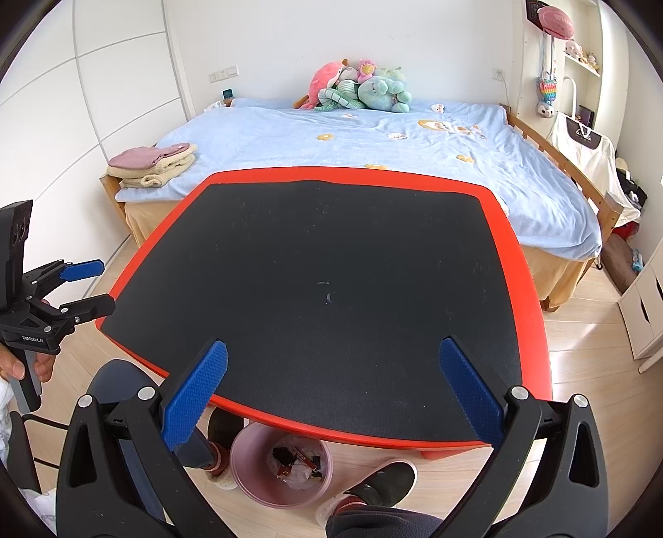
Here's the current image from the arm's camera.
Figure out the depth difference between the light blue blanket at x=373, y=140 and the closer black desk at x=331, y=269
489 mm farther.
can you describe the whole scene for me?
it's a bright bedroom with a black-topped, red-edged table in front of a bed with light blue bedding. plush toys sit against the wall on the bed, and folded fabric is stacked at its left corner. a gripper with blue pads is in the foreground, and there's a pink bin with some trash on the wood-look floor.
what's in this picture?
a gripper with blue pads held over an empty black table with a red border, with a bed and some stuffed toys behind it.
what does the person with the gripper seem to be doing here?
hard to tell, maybe getting ready to start at an empty table
